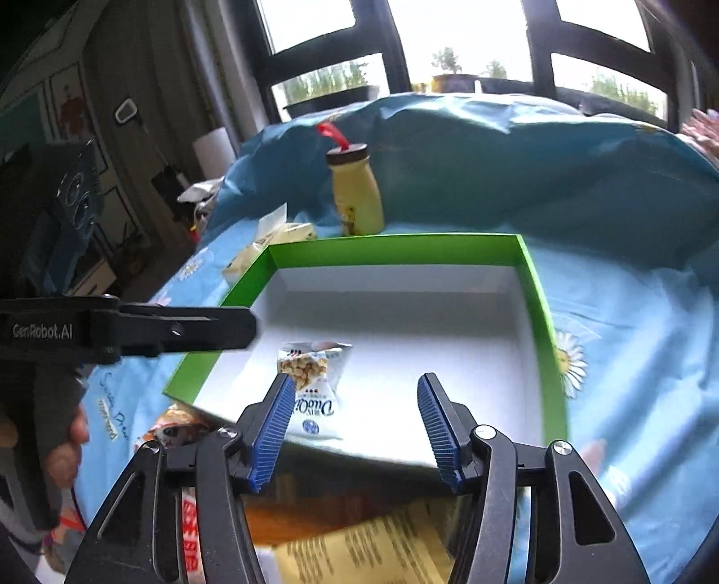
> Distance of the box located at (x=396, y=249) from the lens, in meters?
about 0.266 m
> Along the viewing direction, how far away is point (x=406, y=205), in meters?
about 0.427 m
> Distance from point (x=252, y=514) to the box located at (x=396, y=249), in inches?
about 10.0 in
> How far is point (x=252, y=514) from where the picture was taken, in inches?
about 5.2 in
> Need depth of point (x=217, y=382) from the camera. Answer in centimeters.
about 23.2 cm
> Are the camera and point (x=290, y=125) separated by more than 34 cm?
yes
